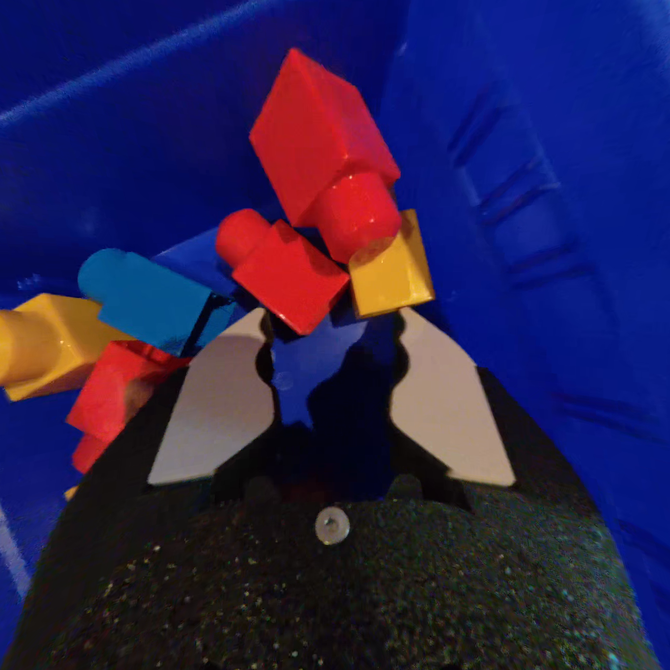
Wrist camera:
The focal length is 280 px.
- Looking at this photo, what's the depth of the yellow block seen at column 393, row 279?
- Its depth is about 112mm.
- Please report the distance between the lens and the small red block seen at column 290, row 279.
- Close to 112mm.
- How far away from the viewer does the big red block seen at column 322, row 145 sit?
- Roughly 76mm from the viewpoint.
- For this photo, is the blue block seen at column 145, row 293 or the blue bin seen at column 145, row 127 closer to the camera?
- It's the blue bin.
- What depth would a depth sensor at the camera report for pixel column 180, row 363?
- Approximately 127mm.
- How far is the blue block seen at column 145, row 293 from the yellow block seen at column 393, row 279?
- It comes to 102mm.
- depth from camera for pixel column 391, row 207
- 82mm, roughly.
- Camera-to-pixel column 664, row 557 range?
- Its depth is about 84mm.
